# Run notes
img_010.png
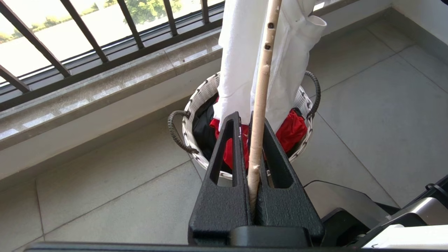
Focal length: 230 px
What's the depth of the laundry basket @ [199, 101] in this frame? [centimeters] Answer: About 75.9 centimeters from the camera.
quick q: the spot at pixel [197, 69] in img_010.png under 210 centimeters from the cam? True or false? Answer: true
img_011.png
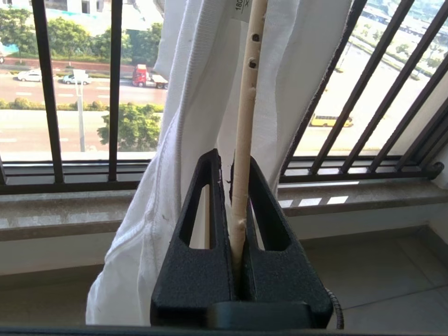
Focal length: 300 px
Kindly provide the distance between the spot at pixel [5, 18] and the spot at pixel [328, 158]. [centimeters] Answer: About 102.9 centimeters.
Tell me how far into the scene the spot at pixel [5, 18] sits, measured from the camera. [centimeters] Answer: About 53.4 centimeters from the camera.
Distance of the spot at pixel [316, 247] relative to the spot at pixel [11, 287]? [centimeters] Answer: 110.6 centimeters or so.
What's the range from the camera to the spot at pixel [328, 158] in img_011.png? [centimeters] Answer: 115.0 centimeters from the camera.
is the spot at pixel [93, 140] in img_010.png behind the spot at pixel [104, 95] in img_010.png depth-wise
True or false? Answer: true
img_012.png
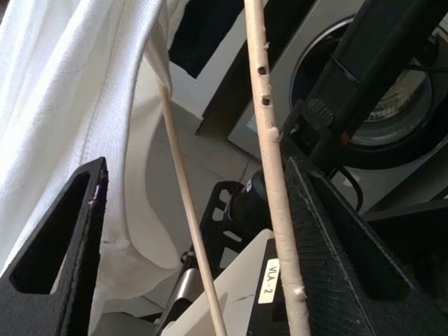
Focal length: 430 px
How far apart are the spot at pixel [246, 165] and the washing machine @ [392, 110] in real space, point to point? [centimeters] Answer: The distance is about 53.0 centimeters.
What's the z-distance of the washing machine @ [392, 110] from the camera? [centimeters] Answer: 149.6 centimeters or so.
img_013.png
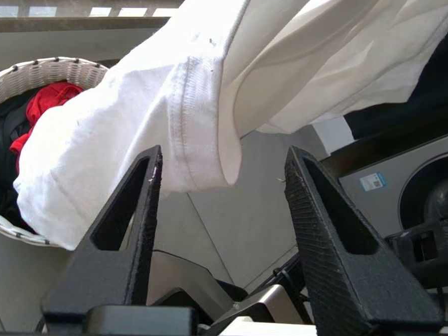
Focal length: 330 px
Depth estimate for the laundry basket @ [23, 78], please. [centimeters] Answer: Close to 60.6 centimeters.
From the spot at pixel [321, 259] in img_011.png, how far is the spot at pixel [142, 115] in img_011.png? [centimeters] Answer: Around 94.3 centimeters.
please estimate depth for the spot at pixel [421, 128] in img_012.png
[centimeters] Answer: It's about 143.6 centimeters away.
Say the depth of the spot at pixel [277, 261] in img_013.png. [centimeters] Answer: Depth: 127.1 centimeters.
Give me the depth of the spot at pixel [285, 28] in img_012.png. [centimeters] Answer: That's 144.4 centimeters.
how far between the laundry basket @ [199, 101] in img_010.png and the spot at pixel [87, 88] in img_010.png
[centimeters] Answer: Best guess: 42.7 centimeters.
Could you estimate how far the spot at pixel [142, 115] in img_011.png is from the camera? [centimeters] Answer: 78.9 centimeters from the camera.
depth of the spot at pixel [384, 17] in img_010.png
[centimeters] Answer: 141.7 centimeters from the camera.
